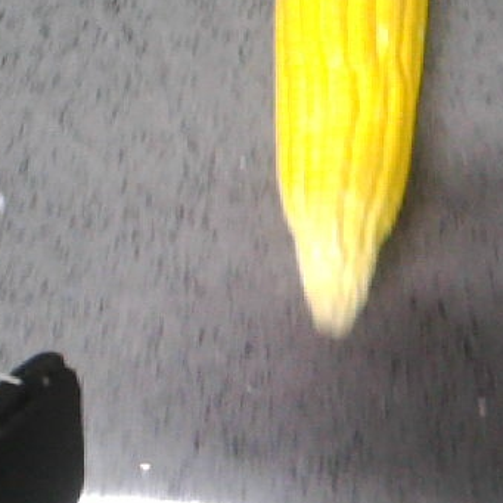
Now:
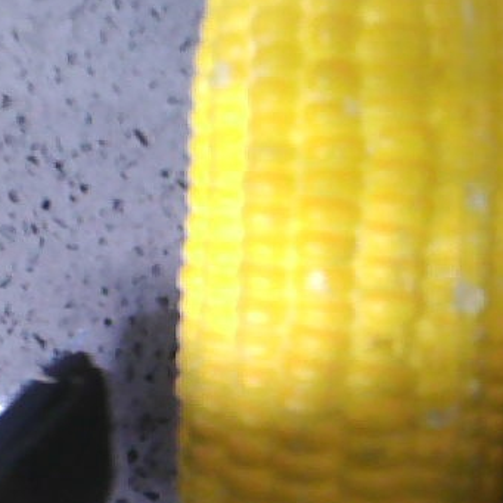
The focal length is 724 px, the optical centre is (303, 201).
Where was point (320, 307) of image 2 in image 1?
out of view
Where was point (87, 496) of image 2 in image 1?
on the gripper
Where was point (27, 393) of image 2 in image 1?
on the gripper
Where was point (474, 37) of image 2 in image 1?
out of view
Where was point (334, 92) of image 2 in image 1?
out of view
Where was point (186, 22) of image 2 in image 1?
out of view
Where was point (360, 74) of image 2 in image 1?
out of view
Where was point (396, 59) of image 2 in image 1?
out of view
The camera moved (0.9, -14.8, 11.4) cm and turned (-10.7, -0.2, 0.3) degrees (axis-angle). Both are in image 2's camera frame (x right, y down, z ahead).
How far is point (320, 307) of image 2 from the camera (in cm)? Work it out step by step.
Match in image 1: out of view, so can't triangulate
Depth by eye ≈ 8.8 cm
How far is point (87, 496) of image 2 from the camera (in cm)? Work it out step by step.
Match in image 1: it moves with the camera, so can't triangulate
Depth by eye ≈ 10.5 cm
